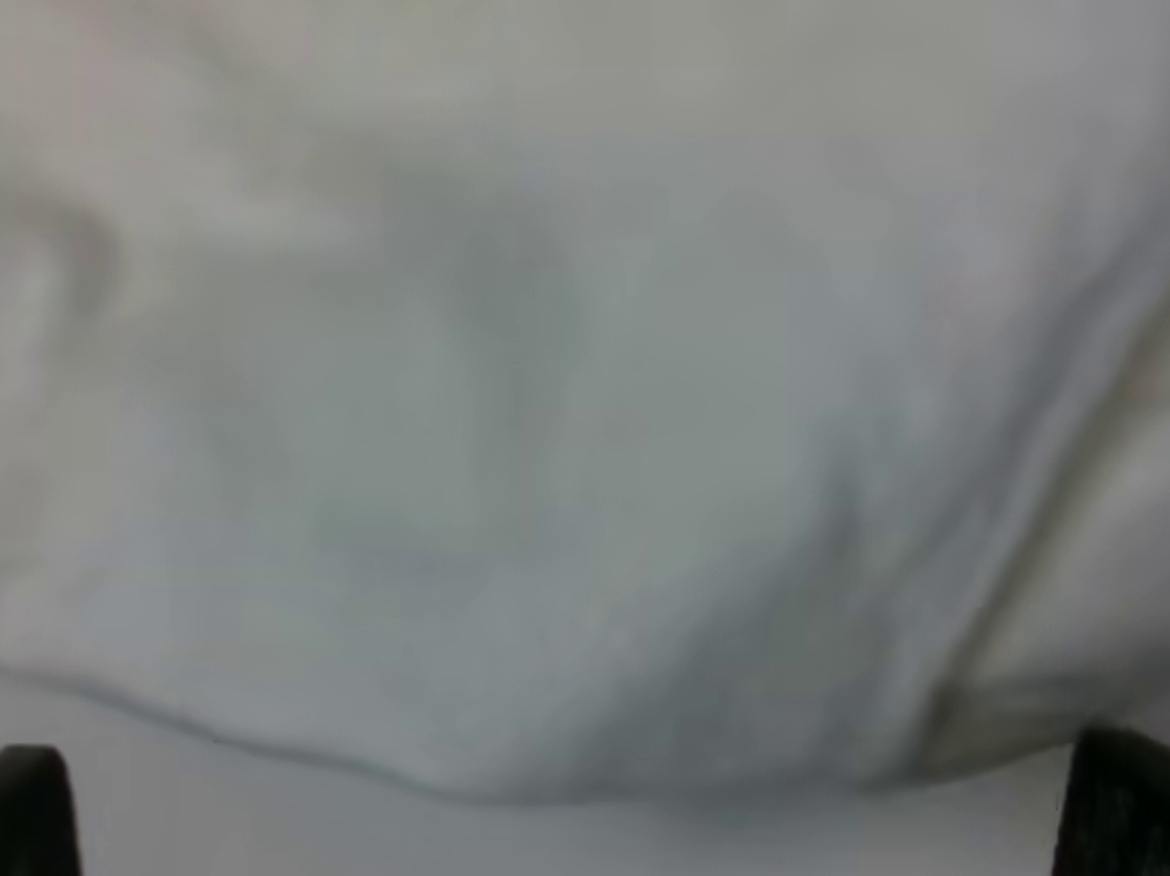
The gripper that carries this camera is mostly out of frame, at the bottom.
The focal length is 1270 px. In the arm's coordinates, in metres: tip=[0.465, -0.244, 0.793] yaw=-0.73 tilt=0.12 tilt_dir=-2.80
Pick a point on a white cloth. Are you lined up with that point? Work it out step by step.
White cloth: pixel (355, 279)
Where the gripper would land: (569, 542)
Gap right in the image ≈ -0.029 m
Gap up in the image ≈ 0.032 m
Image right, in the arm's axes = (cos(yaw), sin(yaw)) = (cos(-0.73), sin(-0.73)) = (0.745, -0.667)
Image up, in the arm's axes = (-sin(yaw), cos(yaw)) = (0.667, 0.745)
Move = gap right * image right + gap up * image up = -0.029 * (0.745, -0.667) + 0.032 * (0.667, 0.745) = (0.000, 0.043) m
Target = tip + move = (0.465, -0.244) + (0.000, 0.043) = (0.465, -0.201) m
Length of the move = sqrt(0.000^2 + 0.043^2) = 0.043 m
Lined up (within 0.02 m)? 0.043 >= 0.02, so no
